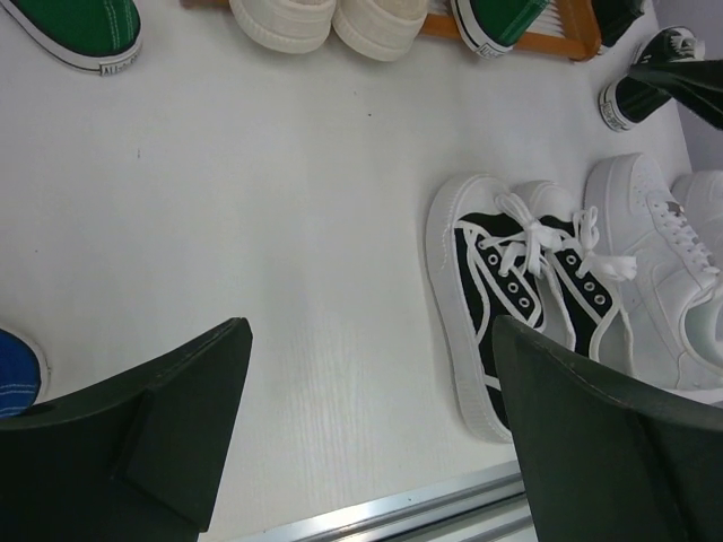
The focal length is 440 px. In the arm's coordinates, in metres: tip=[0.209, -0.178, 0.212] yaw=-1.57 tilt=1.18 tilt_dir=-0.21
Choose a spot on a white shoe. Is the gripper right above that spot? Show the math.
White shoe: at (295, 27)
Going straight down, the gripper lands at: (246, 361)
Gap right in the image ≈ 0.003 m
Gap up in the image ≈ 0.241 m
Image right, in the arm's axes = (cos(yaw), sin(yaw)) = (cos(-1.57), sin(-1.57)) = (0.001, -1.000)
Image up, in the arm's axes = (-sin(yaw), cos(yaw)) = (1.000, 0.001)
Move = gap right · image right + gap up · image up = 0.003 · (0.001, -1.000) + 0.241 · (1.000, 0.001) = (0.241, -0.003) m
New position = tip + move = (0.209, -0.178) + (0.241, -0.003) = (0.450, -0.181) m
Distance to move = √(0.241² + (-0.003)²) = 0.241 m
Lined up (within 0.02 m)? 0.241 ≥ 0.02, so no
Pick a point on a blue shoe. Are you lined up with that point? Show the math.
Blue shoe: at (24, 369)
Going straight down, the gripper lands at: (246, 361)
Gap right in the image ≈ -0.126 m
Gap up in the image ≈ -0.012 m
Image right, in the arm's axes = (cos(yaw), sin(yaw)) = (cos(-1.57), sin(-1.57)) = (0.001, -1.000)
Image up, in the arm's axes = (-sin(yaw), cos(yaw)) = (1.000, 0.001)
Move = gap right · image right + gap up · image up = -0.126 · (0.001, -1.000) + (-0.012) · (1.000, 0.001) = (-0.012, 0.126) m
New position = tip + move = (0.209, -0.178) + (-0.012, 0.126) = (0.197, -0.052) m
Distance to move = √((-0.012)² + 0.126²) = 0.127 m
Lined up (within 0.02 m)? 0.127 ≥ 0.02, so no
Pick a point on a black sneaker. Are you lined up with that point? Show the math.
Black sneaker: at (486, 260)
Going straight down, the gripper lands at: (246, 361)
Gap right in the image ≈ 0.184 m
Gap up in the image ≈ 0.087 m
Image right, in the arm's axes = (cos(yaw), sin(yaw)) = (cos(-1.57), sin(-1.57)) = (0.001, -1.000)
Image up, in the arm's axes = (-sin(yaw), cos(yaw)) = (1.000, 0.001)
Move = gap right · image right + gap up · image up = 0.184 · (0.001, -1.000) + 0.087 · (1.000, 0.001) = (0.087, -0.184) m
New position = tip + move = (0.209, -0.178) + (0.087, -0.184) = (0.296, -0.362) m
Distance to move = √(0.087² + (-0.184)²) = 0.204 m
Lined up (within 0.02 m)? 0.204 ≥ 0.02, so no
